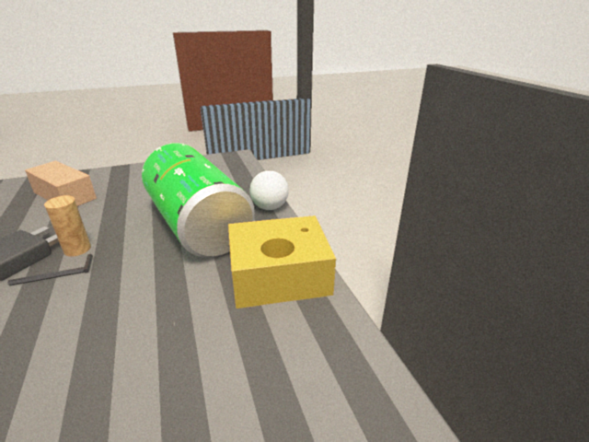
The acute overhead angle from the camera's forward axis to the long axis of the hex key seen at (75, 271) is 72°.
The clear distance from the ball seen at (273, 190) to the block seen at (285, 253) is 62 mm.
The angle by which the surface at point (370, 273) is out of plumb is 90°.
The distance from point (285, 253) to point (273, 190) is 95 mm.
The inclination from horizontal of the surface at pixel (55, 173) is 0°.
